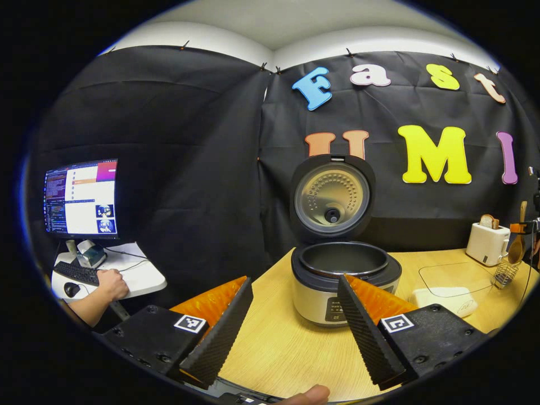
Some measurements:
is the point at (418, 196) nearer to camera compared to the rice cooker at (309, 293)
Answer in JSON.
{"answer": false}
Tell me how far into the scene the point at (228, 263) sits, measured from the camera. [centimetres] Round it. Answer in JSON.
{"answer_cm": 87}
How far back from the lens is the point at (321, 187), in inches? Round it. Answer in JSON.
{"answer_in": 16}
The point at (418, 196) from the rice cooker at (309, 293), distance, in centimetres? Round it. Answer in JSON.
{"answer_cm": 64}
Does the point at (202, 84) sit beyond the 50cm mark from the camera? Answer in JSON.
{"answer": true}
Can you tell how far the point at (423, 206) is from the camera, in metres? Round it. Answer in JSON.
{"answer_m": 0.53}
